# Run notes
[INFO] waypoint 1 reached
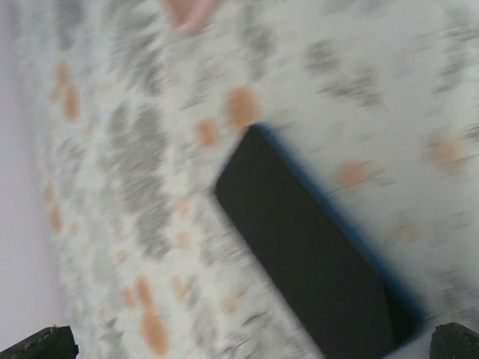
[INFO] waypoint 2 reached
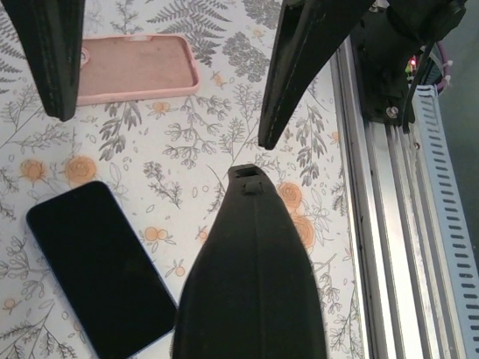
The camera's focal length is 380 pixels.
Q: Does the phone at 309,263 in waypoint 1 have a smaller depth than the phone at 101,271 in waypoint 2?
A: Yes
